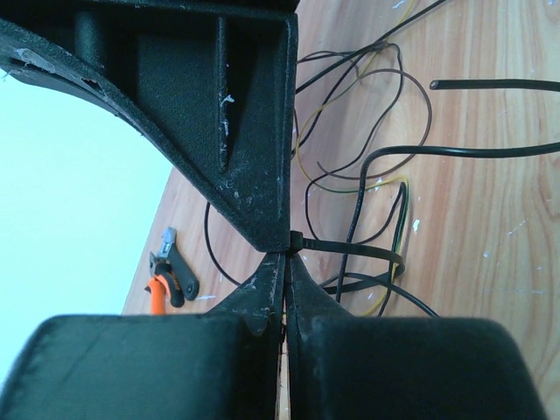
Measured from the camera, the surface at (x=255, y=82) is 11.9 centimeters away.
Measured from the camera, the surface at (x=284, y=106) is 11.8 centimeters away.
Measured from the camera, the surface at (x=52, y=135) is 58.2 centimeters away.
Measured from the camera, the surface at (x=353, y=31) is 31.0 centimeters away.
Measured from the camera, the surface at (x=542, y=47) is 16.3 centimeters away.
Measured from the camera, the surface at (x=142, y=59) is 11.0 centimeters away.
